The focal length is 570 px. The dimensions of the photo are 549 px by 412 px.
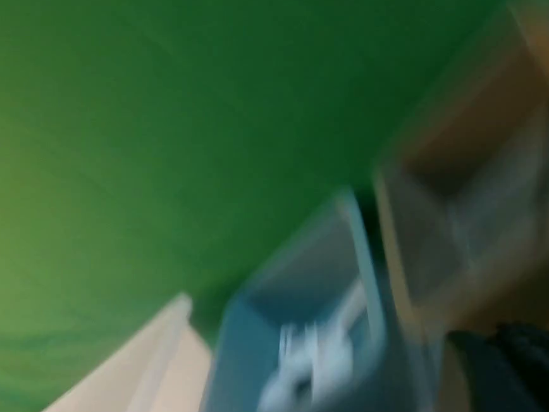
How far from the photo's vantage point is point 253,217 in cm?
70.9

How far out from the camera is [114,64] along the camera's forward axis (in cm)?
63.8

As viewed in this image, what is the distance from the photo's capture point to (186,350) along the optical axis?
649mm

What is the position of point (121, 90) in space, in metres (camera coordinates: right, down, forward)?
(-0.173, -0.130, 0.652)

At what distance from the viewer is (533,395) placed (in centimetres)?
8.8

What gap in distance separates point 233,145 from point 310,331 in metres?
0.24

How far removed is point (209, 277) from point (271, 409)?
8.96 inches

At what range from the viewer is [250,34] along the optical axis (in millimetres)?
613

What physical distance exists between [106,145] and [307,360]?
1.120 ft

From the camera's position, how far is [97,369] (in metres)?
0.78

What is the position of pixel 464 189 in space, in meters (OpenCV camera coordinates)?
(0.199, -0.017, 0.602)

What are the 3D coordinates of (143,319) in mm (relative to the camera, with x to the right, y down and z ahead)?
(-182, 158, 794)

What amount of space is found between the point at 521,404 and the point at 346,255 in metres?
0.61

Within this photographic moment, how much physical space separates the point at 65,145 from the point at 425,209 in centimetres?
42.4

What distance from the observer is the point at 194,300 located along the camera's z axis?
0.77 metres

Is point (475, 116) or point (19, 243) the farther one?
point (19, 243)

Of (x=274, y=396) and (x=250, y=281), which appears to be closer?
(x=274, y=396)

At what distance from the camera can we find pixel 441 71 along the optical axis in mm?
610

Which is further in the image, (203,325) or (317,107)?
(203,325)

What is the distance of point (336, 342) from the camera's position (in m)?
0.60

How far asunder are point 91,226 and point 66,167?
83 mm
